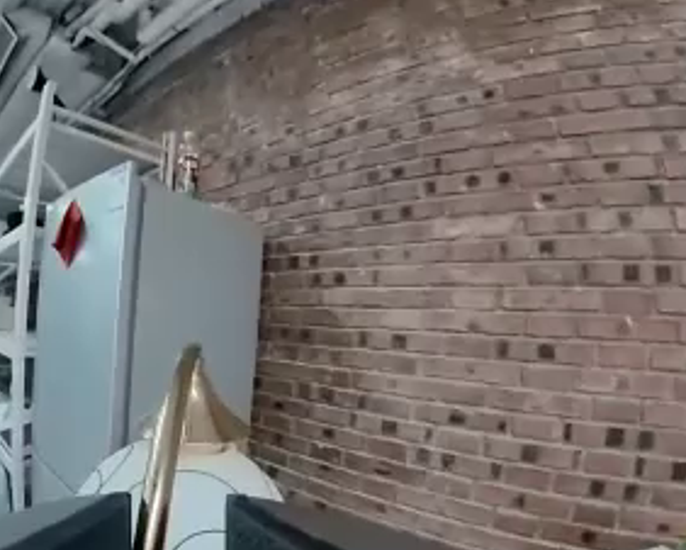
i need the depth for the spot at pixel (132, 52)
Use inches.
59.6 inches.

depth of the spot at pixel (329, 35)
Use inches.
50.9 inches.

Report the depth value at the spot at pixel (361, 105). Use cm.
120.8 centimetres.

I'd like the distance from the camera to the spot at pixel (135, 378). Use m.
0.718 metres.

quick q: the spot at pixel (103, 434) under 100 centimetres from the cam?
Yep.

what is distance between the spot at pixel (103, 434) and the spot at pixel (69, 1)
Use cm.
225.7 centimetres.

